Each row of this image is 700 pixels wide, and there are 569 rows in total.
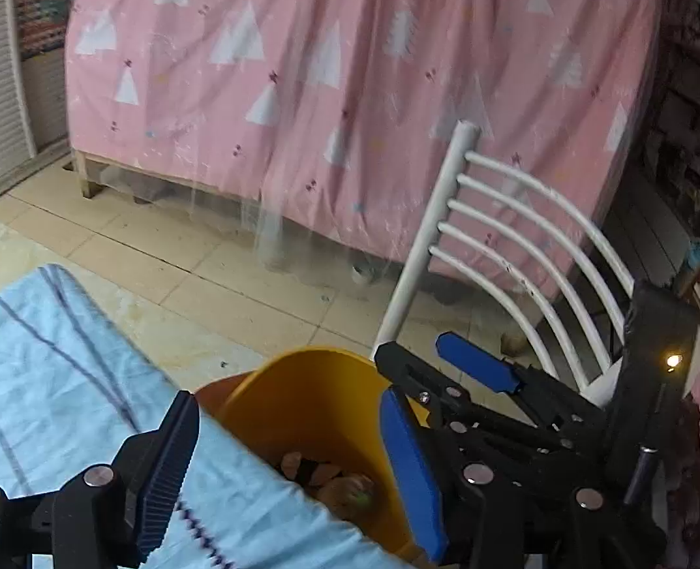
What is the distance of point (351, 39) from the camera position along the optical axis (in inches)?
38.72

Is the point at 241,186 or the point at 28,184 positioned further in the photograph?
the point at 28,184

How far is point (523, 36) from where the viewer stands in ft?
2.99

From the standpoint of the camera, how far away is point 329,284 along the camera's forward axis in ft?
4.72

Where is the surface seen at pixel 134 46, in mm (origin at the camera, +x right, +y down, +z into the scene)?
(-727, -870, 1091)

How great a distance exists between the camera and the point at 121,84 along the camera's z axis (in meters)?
1.17

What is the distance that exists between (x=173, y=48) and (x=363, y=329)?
3.822 feet

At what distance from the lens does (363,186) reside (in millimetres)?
1191

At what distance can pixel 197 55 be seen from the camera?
3.638 feet

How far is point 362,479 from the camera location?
18.95 inches

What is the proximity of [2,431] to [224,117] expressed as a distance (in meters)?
1.22

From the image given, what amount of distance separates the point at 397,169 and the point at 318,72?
1.234 ft

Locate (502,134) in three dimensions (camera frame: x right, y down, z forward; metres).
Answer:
(0.470, -0.447, 1.090)

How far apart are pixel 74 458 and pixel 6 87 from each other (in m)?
2.12

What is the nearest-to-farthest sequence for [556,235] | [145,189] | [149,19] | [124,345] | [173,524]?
[173,524] < [124,345] < [556,235] < [149,19] < [145,189]

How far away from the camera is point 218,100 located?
1163 millimetres

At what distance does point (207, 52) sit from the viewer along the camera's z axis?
3.614 feet

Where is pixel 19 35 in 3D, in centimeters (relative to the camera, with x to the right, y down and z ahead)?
(-156.0, -129.5, 118.5)

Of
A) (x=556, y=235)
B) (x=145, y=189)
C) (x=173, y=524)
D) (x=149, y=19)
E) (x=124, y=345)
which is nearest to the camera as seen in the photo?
(x=173, y=524)

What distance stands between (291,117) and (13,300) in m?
1.05

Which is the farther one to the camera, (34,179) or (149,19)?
(34,179)

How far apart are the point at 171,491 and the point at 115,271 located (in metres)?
1.44

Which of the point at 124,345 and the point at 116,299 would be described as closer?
the point at 124,345
